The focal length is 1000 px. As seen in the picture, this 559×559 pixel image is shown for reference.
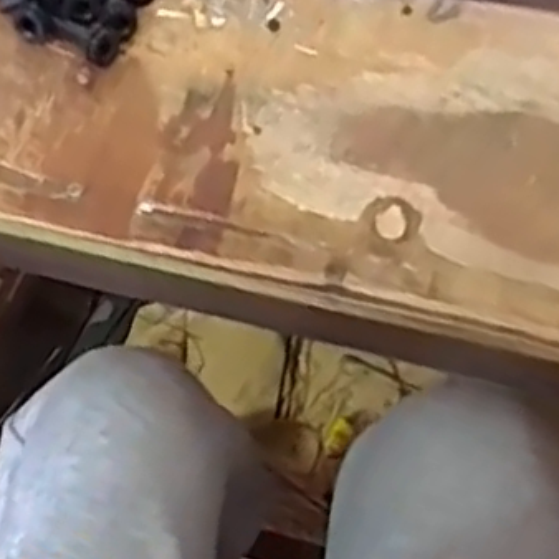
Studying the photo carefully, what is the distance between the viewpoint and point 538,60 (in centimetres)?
50.3

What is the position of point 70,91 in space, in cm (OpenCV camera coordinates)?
(-10.3, -9.1, 49.6)

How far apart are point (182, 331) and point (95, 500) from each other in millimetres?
739

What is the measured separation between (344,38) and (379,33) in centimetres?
1.7

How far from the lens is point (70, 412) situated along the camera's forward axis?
19.71 inches

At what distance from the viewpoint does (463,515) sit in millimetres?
462

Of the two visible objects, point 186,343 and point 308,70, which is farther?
point 186,343

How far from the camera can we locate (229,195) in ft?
1.54

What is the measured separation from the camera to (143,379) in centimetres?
51.0

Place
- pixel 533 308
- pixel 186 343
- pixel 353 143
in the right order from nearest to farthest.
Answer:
pixel 533 308 < pixel 353 143 < pixel 186 343

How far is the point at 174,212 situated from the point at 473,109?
0.15 metres

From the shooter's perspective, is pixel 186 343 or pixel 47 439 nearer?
pixel 47 439

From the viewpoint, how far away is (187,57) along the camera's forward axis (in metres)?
0.51

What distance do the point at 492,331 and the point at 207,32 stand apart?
208 millimetres

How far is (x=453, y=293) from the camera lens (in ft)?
1.46

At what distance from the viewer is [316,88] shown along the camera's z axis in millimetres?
500

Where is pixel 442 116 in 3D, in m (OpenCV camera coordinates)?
(0.076, -0.075, 0.491)

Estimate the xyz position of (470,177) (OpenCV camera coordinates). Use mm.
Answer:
(87, -45, 475)

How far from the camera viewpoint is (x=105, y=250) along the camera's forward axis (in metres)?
0.46

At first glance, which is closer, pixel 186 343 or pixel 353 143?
pixel 353 143

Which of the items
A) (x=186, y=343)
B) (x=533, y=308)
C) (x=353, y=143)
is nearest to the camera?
(x=533, y=308)

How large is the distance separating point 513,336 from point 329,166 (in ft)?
0.38

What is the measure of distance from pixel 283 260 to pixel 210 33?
0.443ft
